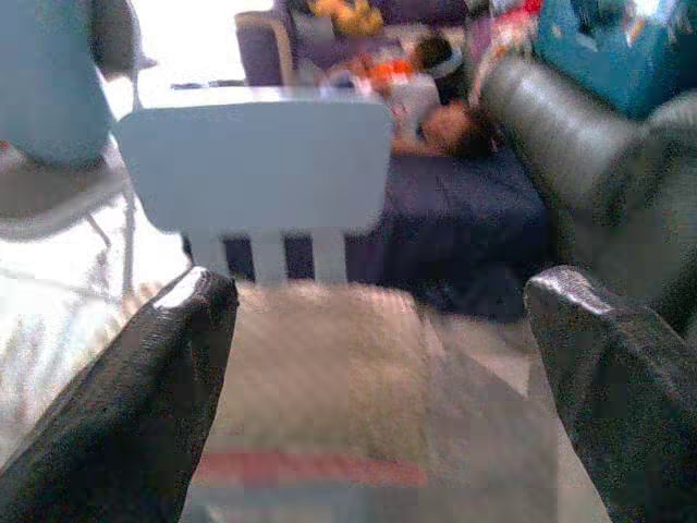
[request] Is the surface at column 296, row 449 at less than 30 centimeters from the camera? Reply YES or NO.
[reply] NO
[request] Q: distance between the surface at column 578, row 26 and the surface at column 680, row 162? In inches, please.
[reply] 19.5 inches
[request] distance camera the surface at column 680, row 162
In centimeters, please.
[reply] 76.9 centimeters
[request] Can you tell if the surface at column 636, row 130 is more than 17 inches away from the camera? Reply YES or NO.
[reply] YES
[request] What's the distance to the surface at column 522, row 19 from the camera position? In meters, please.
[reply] 1.437 meters
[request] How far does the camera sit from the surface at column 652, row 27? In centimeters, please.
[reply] 84.1 centimeters
